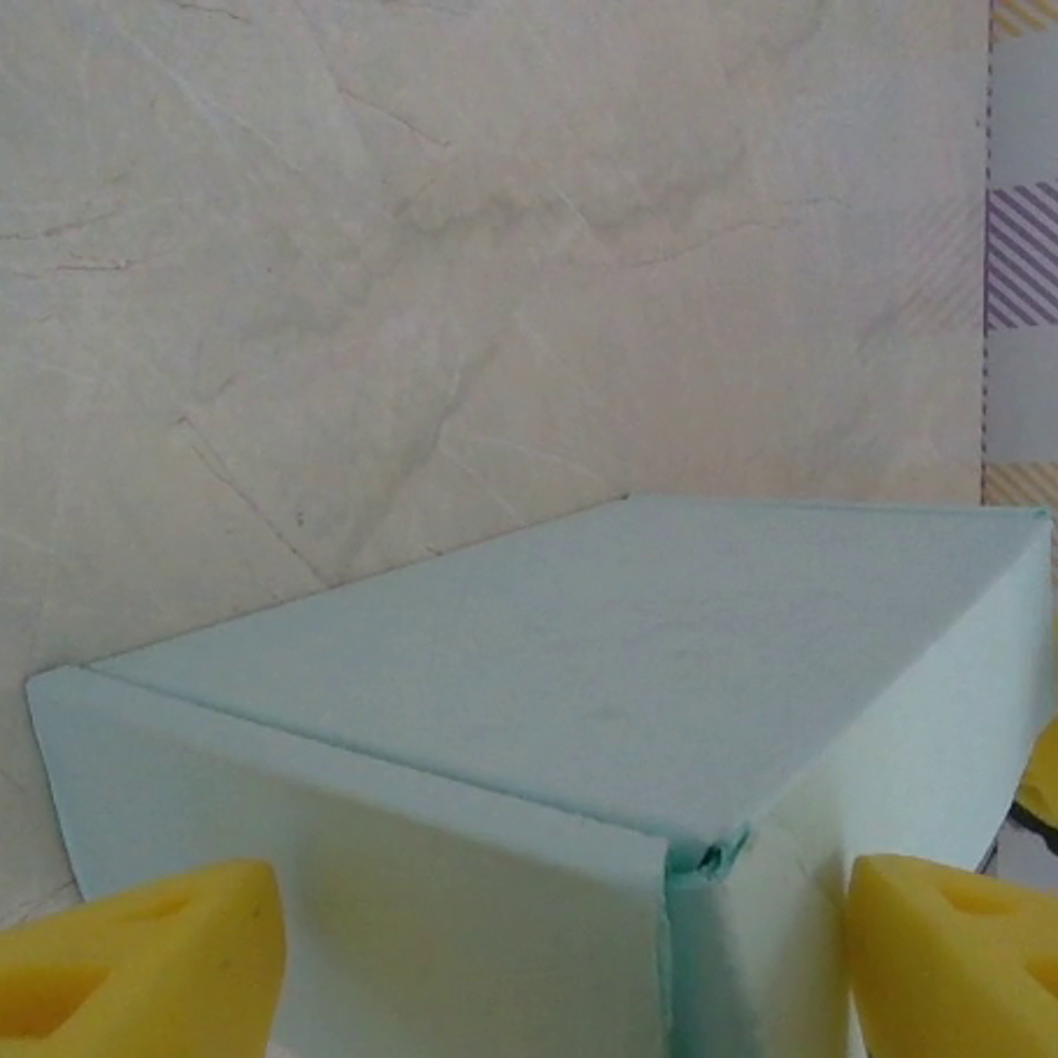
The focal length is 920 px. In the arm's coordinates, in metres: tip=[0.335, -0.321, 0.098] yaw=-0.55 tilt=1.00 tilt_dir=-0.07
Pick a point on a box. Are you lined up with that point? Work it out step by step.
Box: pixel (633, 675)
Where the gripper would land, going straight down: (559, 906)
Gap right in the picture: about 0.022 m
Gap up in the picture: about 0.019 m
Picture right, in the arm's axes = (cos(yaw), sin(yaw)) = (cos(-0.55), sin(-0.55)) = (0.853, -0.523)
Picture up, in the arm's axes = (-sin(yaw), cos(yaw)) = (0.523, 0.853)
Move = gap right * picture right + gap up * picture up = 0.022 * (0.853, -0.523) + 0.019 * (0.523, 0.853) = (0.029, 0.005) m
Target = tip + move = (0.335, -0.321) + (0.029, 0.005) = (0.364, -0.316) m
Length of the move = sqrt(0.029^2 + 0.005^2) = 0.029 m
Lined up (within 0.02 m)? 0.029 >= 0.02, so no
